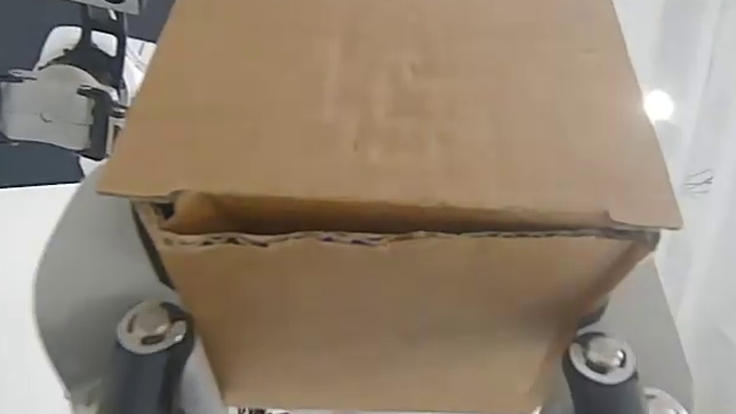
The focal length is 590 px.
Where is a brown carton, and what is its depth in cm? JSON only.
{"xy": [385, 159], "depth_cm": 8.2}
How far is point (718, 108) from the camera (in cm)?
619.3
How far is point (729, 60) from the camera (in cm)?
602.0
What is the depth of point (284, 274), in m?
0.09
